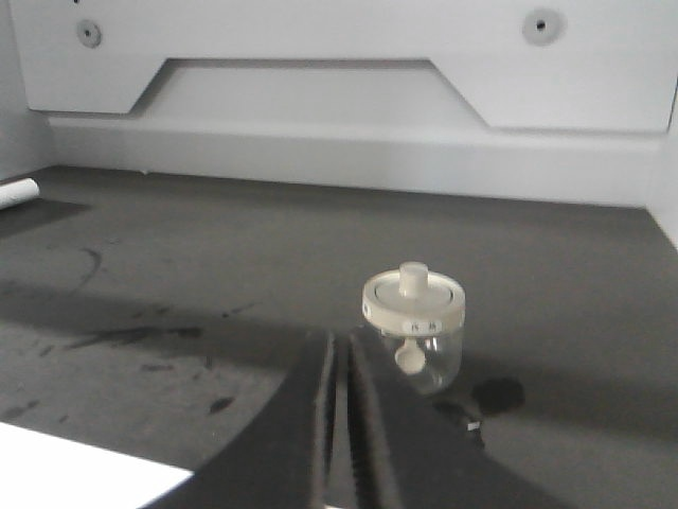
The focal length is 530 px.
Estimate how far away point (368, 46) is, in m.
0.914
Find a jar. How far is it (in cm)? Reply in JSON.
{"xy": [413, 304], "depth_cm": 40.6}
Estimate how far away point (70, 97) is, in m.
1.147
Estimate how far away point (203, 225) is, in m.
0.832
